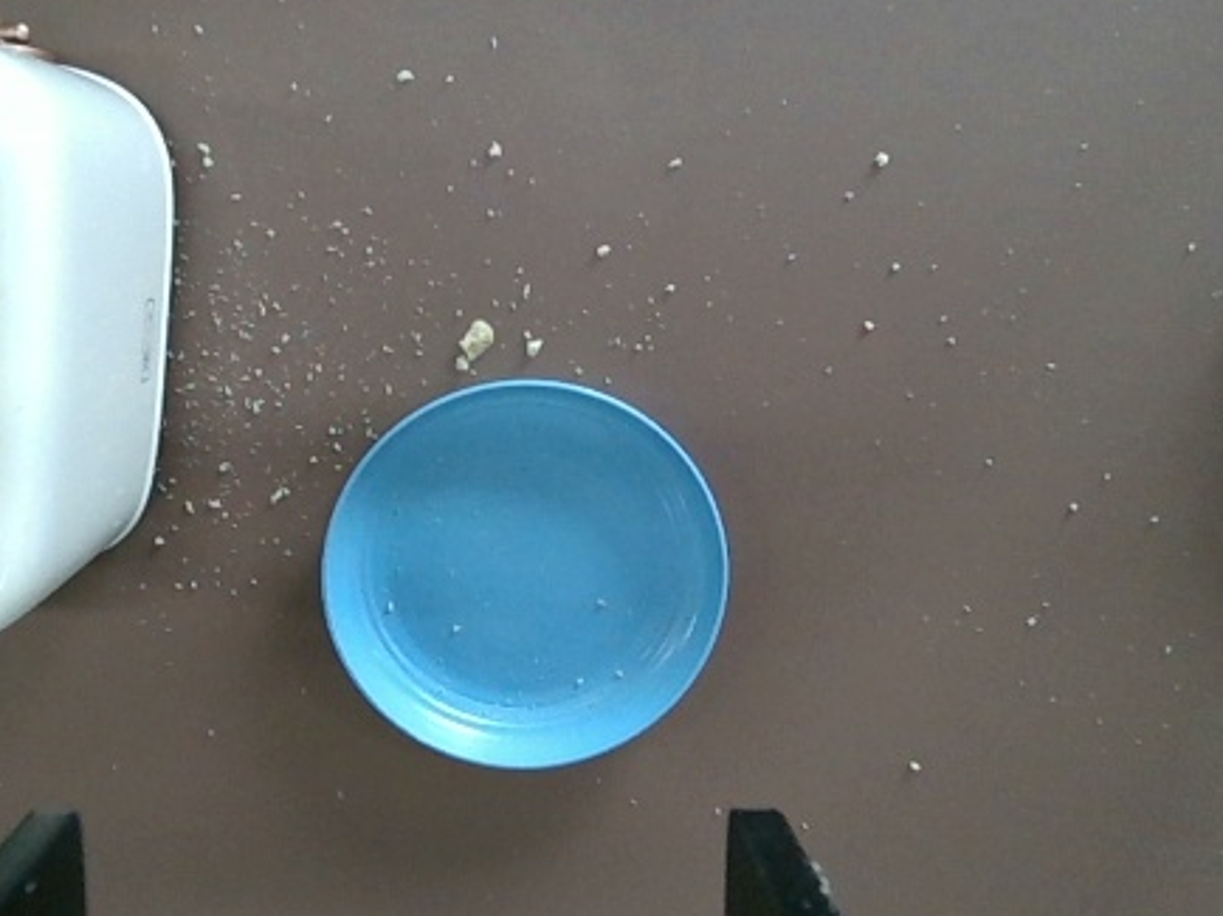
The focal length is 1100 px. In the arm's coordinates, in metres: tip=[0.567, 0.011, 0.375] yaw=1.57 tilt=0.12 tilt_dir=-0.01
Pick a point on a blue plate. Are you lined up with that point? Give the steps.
Blue plate: pixel (528, 573)
Going straight down, the gripper lands at: (455, 399)
Gap right in the image ~ 0.034 m
Gap up in the image ~ -0.095 m
Image right, in the arm's axes = (cos(yaw), sin(yaw)) = (cos(1.57), sin(1.57)) = (0.001, 1.000)
Image up, in the arm's axes = (-sin(yaw), cos(yaw)) = (-1.000, 0.001)
Move = gap right * image right + gap up * image up = 0.034 * (0.001, 1.000) + (-0.095) * (-1.000, 0.001) = (0.095, 0.034) m
Goal = tip + move = (0.567, 0.011) + (0.095, 0.034) = (0.662, 0.045) m
Length of the move = sqrt(0.095**2 + 0.034**2) = 0.101 m
Lined up (within 0.02 m)? 0.101 >= 0.02, so no
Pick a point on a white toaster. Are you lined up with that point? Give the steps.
White toaster: pixel (74, 297)
Going straight down, the gripper lands at: (455, 399)
Gap right in the image ~ -0.135 m
Gap up in the image ~ 0.061 m
Image right, in the arm's axes = (cos(yaw), sin(yaw)) = (cos(1.57), sin(1.57)) = (0.001, 1.000)
Image up, in the arm's axes = (-sin(yaw), cos(yaw)) = (-1.000, 0.001)
Move = gap right * image right + gap up * image up = -0.135 * (0.001, 1.000) + 0.061 * (-1.000, 0.001) = (-0.061, -0.135) m
Goal = tip + move = (0.567, 0.011) + (-0.061, -0.135) = (0.506, -0.124) m
Length of the move = sqrt((-0.061)**2 + (-0.135)**2) = 0.148 m
Lined up (within 0.02 m)? 0.148 >= 0.02, so no
